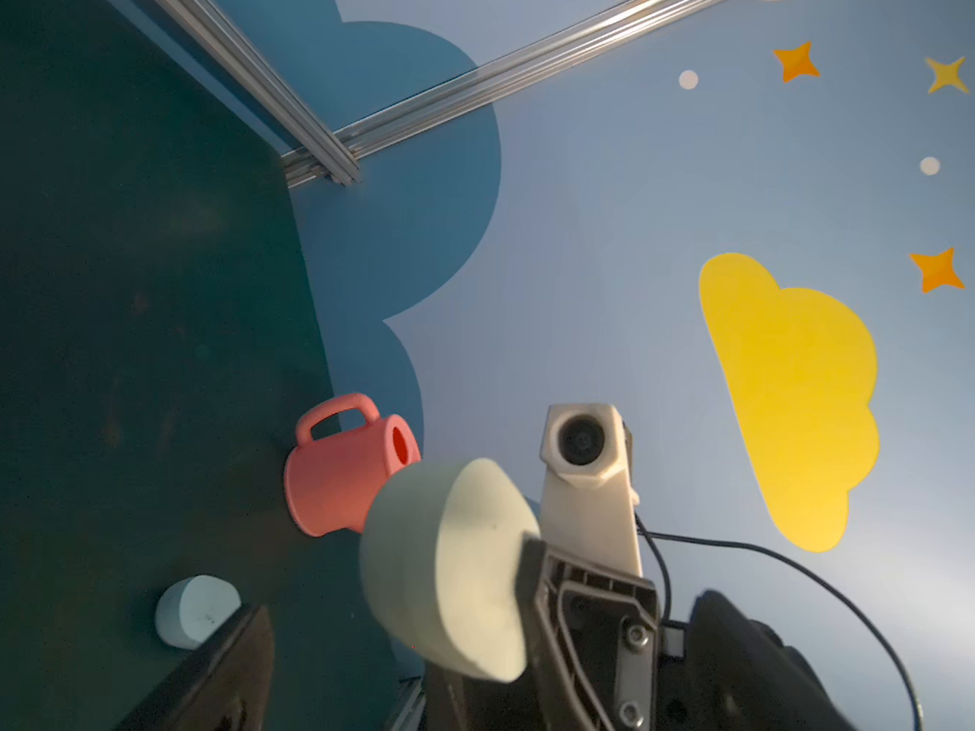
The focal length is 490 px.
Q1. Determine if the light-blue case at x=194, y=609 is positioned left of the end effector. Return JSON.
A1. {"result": true}

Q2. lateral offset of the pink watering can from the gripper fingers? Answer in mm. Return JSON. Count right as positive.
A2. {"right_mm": -125}

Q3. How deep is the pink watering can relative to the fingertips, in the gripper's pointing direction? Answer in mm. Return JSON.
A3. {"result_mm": 299}

